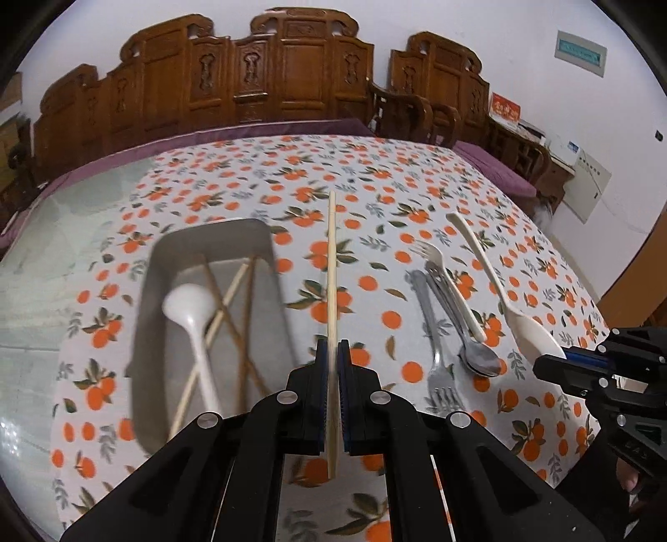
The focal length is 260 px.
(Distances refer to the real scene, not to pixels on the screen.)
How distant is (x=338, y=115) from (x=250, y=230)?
1.13 m

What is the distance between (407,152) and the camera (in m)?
0.57

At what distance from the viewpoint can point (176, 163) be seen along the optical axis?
43.8 centimetres

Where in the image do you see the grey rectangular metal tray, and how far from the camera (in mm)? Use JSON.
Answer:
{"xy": [152, 292], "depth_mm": 191}

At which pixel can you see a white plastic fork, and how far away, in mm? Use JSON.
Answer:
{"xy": [446, 274], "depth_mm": 278}

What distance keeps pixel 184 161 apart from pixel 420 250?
0.51 metres

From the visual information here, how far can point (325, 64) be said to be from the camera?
89.6 cm

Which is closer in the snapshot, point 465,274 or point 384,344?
point 384,344

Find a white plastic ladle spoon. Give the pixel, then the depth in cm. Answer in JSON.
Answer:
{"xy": [190, 304], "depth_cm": 20.2}

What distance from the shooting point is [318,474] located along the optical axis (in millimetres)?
149

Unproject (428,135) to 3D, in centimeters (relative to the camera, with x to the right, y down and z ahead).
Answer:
(31.2, -48.4, 69.4)

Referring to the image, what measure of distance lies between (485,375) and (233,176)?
46.6 centimetres

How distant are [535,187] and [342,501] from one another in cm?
140.5

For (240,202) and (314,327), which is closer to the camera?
(314,327)

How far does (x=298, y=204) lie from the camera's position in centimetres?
35.7

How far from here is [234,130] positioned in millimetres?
902

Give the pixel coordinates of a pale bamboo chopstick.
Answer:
[332, 267]

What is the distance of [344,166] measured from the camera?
0.46 metres

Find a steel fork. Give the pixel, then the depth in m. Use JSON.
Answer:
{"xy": [436, 355], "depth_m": 0.222}

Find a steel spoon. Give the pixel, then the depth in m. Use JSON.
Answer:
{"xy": [479, 358], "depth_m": 0.214}

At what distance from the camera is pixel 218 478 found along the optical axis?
0.05 m

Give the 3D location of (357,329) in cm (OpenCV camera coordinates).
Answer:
(2.3, 4.2, 23.5)

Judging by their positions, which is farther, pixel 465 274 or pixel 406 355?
pixel 465 274
